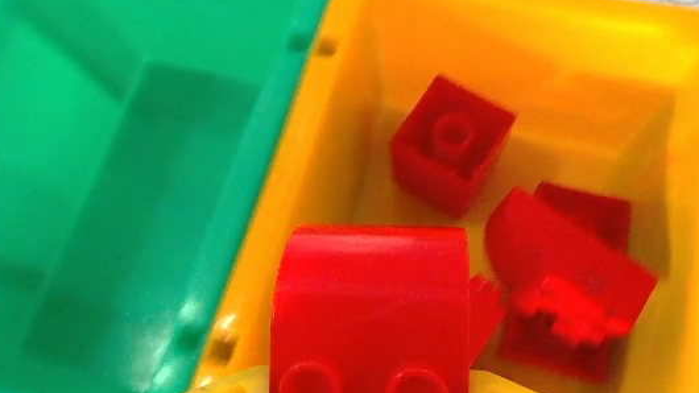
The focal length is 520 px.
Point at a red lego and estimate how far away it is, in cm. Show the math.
Location: (447, 143)
Edges: (418, 196), (474, 95)
Size in the image = sqrt((474 - 418)^2 + (196 - 95)^2) = 115 px
Actual size: about 4.3 cm
Distance from the camera = focal length * actual size / size in the image = 520 * 4.3 / 115 = 19.4 cm
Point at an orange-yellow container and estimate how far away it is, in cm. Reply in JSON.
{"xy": [629, 94], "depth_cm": 17.1}
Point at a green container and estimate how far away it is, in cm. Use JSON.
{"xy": [121, 67], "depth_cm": 23.7}
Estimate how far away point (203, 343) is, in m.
0.130
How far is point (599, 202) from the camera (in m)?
0.182
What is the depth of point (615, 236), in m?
0.179
